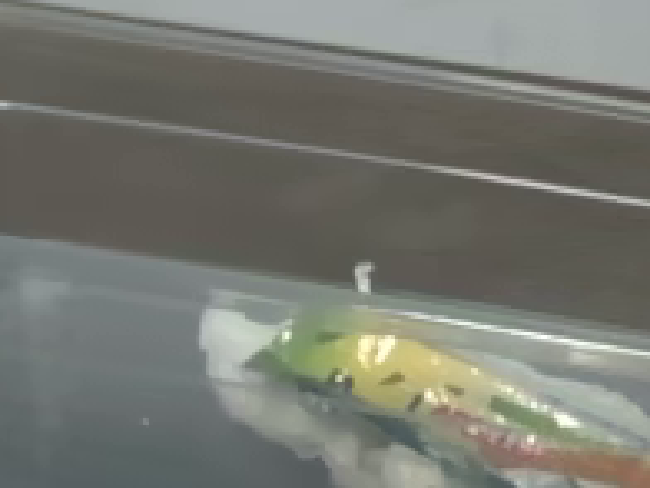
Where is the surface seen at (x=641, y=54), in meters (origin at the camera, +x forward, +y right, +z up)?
(0.589, 0.179, 0.107)

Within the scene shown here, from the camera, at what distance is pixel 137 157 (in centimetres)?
39.4

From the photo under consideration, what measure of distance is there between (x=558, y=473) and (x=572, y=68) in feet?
1.235

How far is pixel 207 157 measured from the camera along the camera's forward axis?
38.8 centimetres

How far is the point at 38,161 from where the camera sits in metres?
0.399

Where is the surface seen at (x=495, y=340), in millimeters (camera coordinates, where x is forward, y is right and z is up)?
(240, 39, -22)

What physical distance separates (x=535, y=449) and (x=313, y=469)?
59 millimetres

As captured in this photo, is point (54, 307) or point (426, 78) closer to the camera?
point (54, 307)

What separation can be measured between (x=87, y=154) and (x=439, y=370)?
17.7cm

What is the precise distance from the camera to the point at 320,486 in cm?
29.0

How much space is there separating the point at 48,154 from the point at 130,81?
4.3 centimetres

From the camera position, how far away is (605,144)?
344mm

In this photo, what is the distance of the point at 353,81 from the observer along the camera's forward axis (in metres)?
0.358

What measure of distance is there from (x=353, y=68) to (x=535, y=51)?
27.6 cm

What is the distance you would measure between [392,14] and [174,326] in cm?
38.8

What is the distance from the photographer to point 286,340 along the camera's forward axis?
0.850ft

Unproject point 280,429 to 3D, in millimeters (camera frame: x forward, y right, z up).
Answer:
(280, -10, -47)

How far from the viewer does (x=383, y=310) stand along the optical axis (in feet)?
0.799

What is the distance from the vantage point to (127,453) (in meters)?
0.300
